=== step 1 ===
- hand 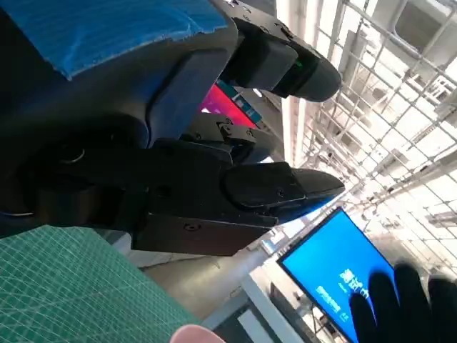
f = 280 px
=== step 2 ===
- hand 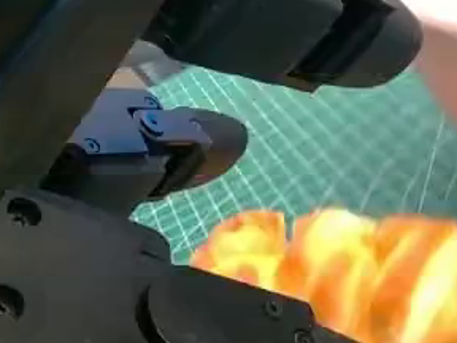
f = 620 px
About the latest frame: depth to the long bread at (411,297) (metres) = 0.172
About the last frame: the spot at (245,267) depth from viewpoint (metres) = 0.203
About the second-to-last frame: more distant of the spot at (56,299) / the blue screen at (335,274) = blue screen at (335,274)
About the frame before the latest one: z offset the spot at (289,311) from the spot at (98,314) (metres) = 0.780
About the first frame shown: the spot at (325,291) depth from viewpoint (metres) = 1.103
